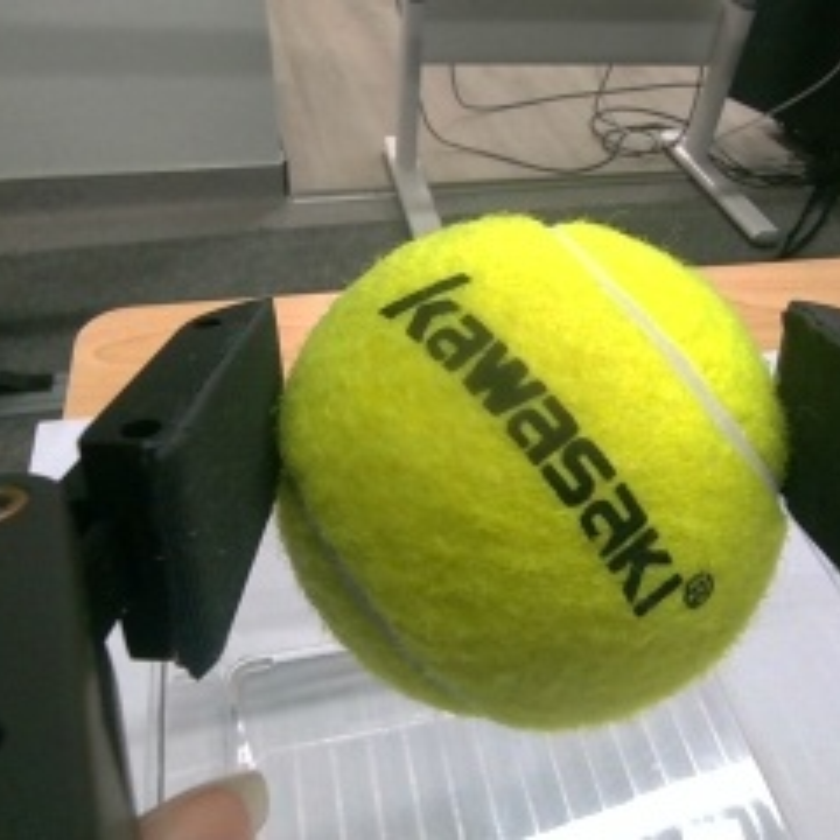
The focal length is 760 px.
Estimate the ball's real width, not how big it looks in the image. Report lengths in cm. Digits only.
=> 6.4
